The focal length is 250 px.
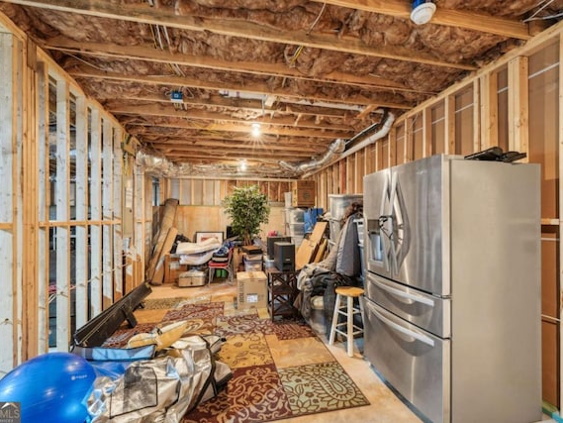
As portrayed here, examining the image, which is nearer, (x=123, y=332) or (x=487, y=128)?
(x=487, y=128)

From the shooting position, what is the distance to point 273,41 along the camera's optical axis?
196cm

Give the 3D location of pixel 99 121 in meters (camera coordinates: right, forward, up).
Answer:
(-2.22, 3.04, 1.10)

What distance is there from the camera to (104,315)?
2908 mm

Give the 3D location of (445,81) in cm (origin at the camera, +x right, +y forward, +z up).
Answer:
(165, 262, 131)

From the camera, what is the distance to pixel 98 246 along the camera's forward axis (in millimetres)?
3085

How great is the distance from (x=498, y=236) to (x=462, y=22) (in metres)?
1.49

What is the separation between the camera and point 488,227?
1.75 meters

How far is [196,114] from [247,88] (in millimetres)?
1026

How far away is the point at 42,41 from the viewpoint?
193 centimetres

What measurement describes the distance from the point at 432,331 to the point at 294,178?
626 centimetres

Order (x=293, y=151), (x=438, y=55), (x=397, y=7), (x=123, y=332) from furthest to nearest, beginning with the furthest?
(x=293, y=151), (x=123, y=332), (x=438, y=55), (x=397, y=7)

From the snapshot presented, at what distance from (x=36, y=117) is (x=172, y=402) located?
2.38m

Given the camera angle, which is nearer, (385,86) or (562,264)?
(562,264)

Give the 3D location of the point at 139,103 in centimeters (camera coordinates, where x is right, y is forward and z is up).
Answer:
(-183, 321, 138)

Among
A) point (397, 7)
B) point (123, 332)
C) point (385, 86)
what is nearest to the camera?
point (397, 7)

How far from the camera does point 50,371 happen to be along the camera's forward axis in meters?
1.47

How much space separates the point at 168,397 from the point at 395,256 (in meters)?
1.88

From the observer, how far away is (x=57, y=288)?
92.1 inches

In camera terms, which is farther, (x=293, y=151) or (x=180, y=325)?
(x=293, y=151)

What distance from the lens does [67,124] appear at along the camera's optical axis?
238 cm

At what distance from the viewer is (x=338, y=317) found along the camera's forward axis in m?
3.19

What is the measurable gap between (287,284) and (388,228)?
6.19ft
